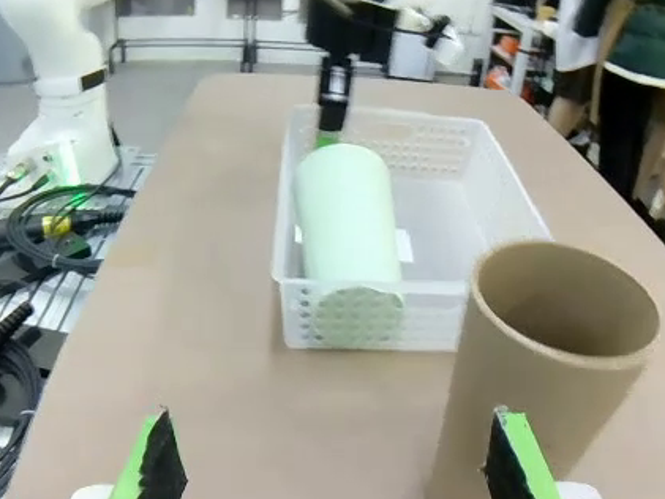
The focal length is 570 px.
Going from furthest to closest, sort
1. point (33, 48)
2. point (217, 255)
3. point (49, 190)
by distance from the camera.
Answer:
point (49, 190)
point (33, 48)
point (217, 255)

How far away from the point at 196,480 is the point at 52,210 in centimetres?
59.4

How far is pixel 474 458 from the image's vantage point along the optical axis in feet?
0.808

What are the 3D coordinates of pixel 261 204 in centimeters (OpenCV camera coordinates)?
(-7.3, -4.7, 59.3)

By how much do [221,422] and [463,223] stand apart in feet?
1.126

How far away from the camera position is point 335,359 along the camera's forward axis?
16.13 inches

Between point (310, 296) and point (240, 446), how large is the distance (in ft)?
0.348

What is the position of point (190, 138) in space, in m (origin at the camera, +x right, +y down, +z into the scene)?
(-0.185, -0.146, 0.729)

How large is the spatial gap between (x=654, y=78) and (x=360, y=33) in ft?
4.976

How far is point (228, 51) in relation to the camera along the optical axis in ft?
12.682

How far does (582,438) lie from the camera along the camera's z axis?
8.66 inches

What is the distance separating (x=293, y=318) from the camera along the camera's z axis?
391 mm

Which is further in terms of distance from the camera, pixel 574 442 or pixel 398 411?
pixel 398 411

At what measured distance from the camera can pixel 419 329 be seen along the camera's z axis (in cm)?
40.1

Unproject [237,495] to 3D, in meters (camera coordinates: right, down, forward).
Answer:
(-0.055, 0.141, 0.308)

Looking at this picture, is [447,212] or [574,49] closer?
[447,212]

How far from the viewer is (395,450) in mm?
343

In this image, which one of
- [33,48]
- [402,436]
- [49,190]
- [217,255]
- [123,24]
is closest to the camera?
[402,436]

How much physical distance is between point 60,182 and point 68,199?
0.135 feet

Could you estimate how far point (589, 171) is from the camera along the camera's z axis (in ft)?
2.431

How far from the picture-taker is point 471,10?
3686 millimetres

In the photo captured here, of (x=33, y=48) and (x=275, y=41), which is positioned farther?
(x=275, y=41)

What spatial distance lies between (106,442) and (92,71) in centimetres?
64.8
